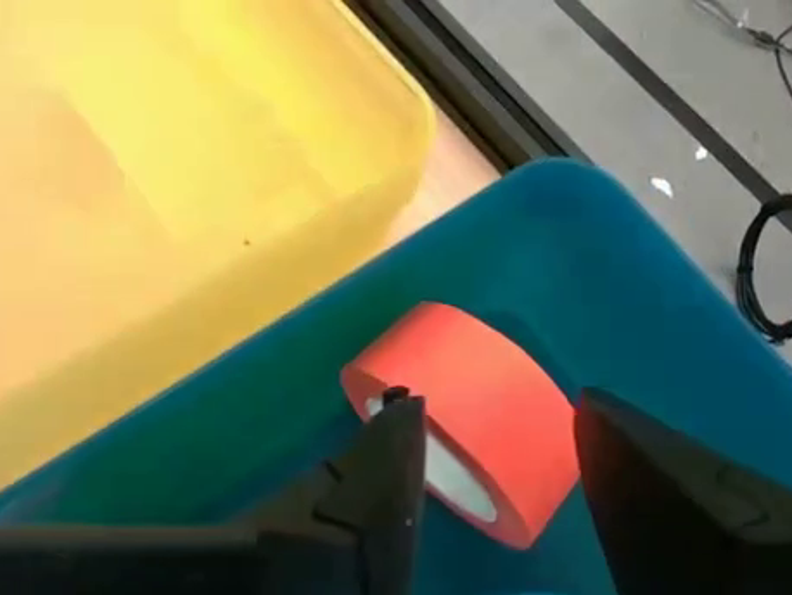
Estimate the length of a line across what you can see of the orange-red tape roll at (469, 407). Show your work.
True size: about 5.2 cm
Opposite edges: (391, 328), (557, 507)
Size in pixels = sqrt((557 - 391)^2 + (507 - 328)^2) = 244 px
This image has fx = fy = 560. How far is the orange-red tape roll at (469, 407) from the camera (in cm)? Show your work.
Distance from the camera = focal length * true size / size in pixels = 560 * 5.2 / 244 = 11.9 cm
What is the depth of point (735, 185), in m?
1.354
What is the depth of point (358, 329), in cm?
13.5
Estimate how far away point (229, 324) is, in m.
0.168
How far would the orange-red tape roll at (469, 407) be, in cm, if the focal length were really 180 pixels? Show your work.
Distance from the camera = focal length * true size / size in pixels = 180 * 5.2 / 244 = 3.8 cm
